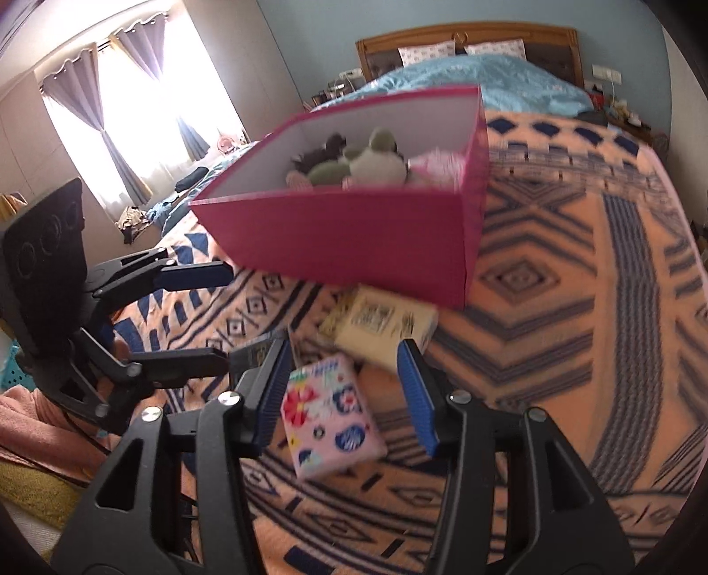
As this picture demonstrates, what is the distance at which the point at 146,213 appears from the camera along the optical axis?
69.11 inches

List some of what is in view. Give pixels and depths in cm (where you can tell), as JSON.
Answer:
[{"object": "pink floral book", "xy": [329, 416], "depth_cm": 14.8}, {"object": "blue quilt", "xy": [478, 79], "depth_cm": 100.3}, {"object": "black book", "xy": [259, 349], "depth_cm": 21.2}, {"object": "pink open box", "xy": [354, 239], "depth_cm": 18.3}, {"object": "wooden headboard", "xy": [468, 40]}, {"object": "curtained window", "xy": [128, 102]}]

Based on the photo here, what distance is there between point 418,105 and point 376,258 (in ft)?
0.781

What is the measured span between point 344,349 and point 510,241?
17.4cm

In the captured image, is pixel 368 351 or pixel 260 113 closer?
pixel 368 351

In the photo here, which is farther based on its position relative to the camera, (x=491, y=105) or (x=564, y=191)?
(x=491, y=105)

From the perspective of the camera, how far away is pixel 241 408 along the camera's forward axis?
2.86 inches

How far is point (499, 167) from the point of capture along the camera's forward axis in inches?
11.23

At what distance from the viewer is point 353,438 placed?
0.443 ft

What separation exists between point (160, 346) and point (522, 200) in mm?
463

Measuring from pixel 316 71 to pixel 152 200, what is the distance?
2.000 m

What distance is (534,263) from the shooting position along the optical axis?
0.188 metres

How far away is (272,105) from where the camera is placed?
2292 mm

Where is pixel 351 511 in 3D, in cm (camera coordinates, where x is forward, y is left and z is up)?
(12.0, -0.5, -14.2)

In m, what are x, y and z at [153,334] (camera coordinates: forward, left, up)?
(0.307, 0.264, -0.078)

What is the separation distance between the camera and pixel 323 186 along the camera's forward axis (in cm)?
29.4

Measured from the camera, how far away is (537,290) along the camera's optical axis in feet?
0.568

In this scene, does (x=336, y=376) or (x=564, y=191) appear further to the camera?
(x=564, y=191)
